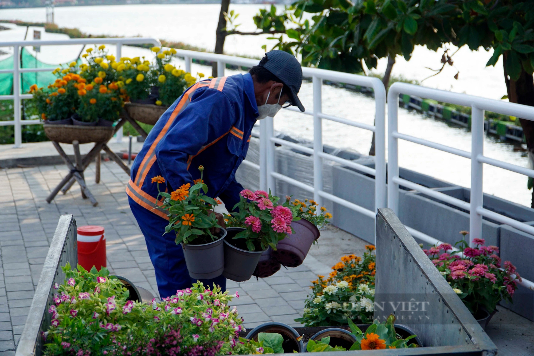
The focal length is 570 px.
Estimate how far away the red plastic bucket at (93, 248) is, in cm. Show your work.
Opposite edges: (87, 225), (88, 271)
Actual span ≈ 31.7 cm
Span in pixels = sqrt((88 - 87)^2 + (271 - 225)^2) = 46 px
Depth = focal length * actual span / span in pixels = 570 * 31.7 / 46 = 392.8 cm
